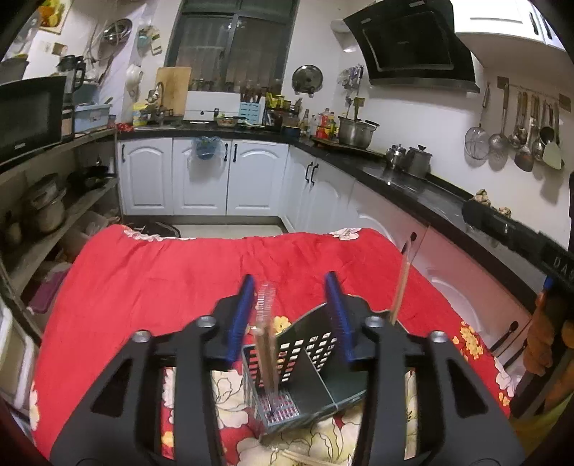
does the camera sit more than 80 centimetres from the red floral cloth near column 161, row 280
No

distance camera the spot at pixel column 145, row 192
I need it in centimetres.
Approx. 136.2 centimetres

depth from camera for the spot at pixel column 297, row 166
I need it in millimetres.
Approx. 1404 millimetres

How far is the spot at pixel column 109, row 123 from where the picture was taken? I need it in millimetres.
Approx. 1005 millimetres

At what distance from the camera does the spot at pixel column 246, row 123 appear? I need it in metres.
Approx. 1.740 metres

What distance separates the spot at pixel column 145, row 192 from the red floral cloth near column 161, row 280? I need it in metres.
Approx. 1.336 metres

